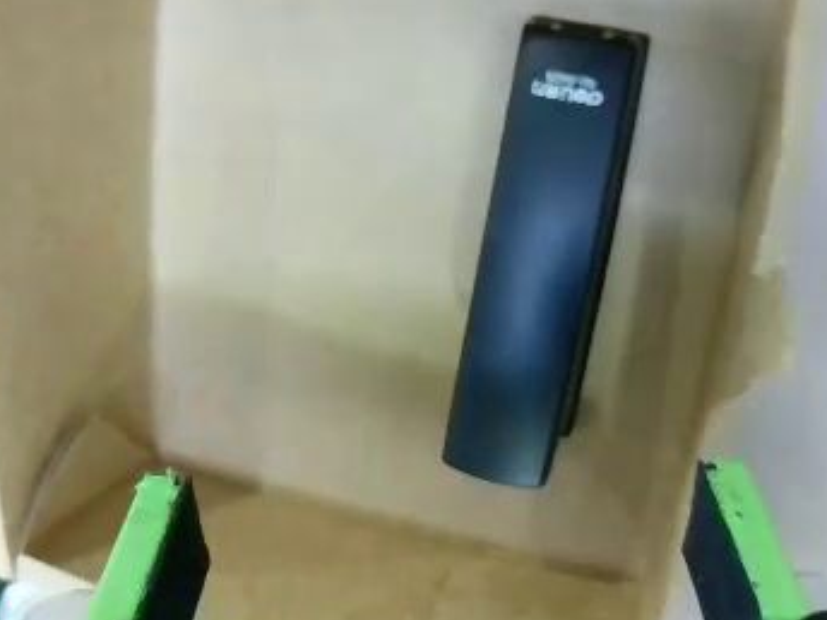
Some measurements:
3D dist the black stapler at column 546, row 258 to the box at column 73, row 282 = 13.8 centimeters
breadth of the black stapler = 3.1 centimeters
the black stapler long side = 11.9 centimeters
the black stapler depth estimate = 21.0 centimeters
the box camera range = 24.8 centimeters
